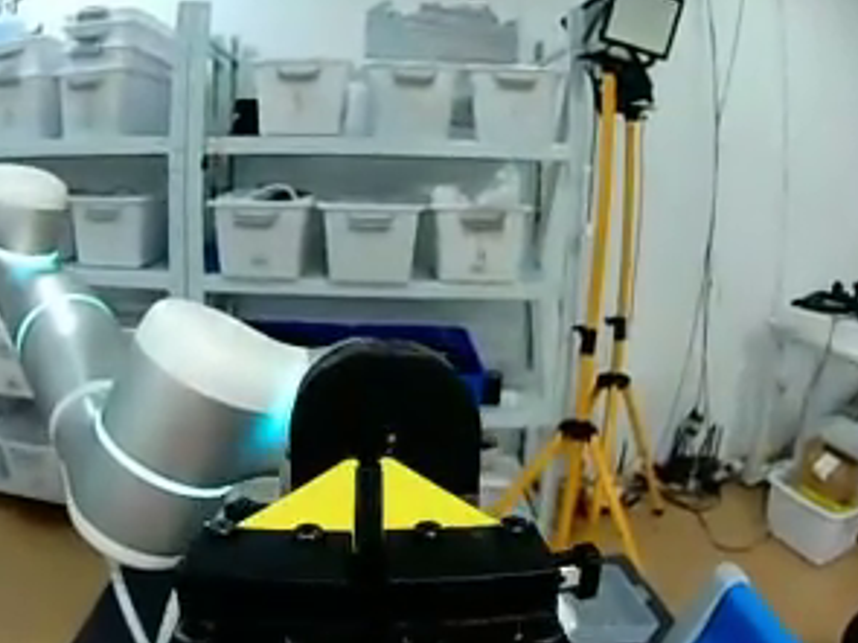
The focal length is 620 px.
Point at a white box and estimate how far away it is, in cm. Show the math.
Pixel: (370, 234)
Edge pixels: (327, 241), (414, 241)
Size in pixels = 414 - 327 = 87 px
Actual size ≈ 24.7 cm
Distance = focal length · actual size / size in pixels = 620 · 24.7 / 87 = 176.0 cm
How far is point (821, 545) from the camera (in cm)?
150.4
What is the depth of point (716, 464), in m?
2.324
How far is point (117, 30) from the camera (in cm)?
174.1
